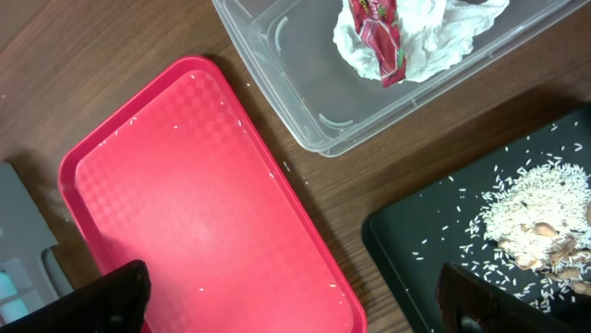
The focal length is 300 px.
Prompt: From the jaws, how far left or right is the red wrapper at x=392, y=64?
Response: Right 9.5 centimeters.

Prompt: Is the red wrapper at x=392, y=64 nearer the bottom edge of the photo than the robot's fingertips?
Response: No.

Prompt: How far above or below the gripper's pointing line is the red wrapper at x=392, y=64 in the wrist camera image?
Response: Up 4.0 centimeters.

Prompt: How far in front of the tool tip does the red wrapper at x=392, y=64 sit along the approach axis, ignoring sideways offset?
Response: 23.2 centimeters.

